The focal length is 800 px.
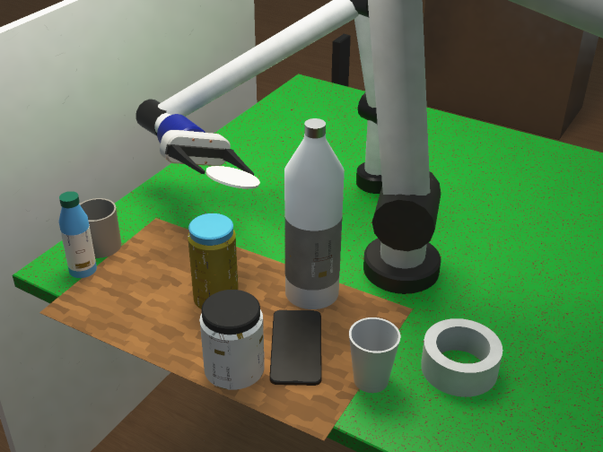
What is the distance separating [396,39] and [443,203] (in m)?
0.508

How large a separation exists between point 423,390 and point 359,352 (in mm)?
127

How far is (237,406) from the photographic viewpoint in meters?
2.082

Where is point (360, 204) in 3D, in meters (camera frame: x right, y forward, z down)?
(0.112, 1.527, -0.040)

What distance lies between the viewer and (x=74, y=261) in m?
1.320

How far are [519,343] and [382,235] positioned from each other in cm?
26.3

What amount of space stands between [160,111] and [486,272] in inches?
25.39

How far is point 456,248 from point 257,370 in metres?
0.468

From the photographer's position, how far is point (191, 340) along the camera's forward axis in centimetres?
122.1

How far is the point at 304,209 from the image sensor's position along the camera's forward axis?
1.172 metres

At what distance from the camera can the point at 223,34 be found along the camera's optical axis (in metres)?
1.906

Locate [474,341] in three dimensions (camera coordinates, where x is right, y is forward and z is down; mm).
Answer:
(254, 1189, 170)

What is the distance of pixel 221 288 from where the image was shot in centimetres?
124.0

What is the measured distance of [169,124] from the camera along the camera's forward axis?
139.6cm

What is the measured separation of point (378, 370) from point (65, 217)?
55.5 centimetres

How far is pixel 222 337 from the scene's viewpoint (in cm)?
107.8

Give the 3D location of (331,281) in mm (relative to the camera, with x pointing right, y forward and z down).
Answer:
(47, 1262, 87)

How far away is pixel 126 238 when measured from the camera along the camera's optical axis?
4.708ft
